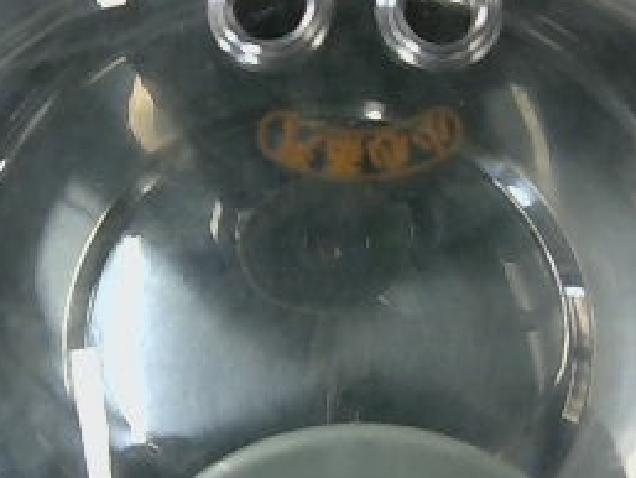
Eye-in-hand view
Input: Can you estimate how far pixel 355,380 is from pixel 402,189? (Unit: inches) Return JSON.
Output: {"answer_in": 1.8}
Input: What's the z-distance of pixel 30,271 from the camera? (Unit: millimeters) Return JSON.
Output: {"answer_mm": 244}
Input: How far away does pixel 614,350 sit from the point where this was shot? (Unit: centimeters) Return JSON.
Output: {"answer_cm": 25.1}
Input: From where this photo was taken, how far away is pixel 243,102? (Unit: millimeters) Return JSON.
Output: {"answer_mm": 232}
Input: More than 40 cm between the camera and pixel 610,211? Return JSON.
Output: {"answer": false}
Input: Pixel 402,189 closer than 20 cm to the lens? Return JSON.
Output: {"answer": false}
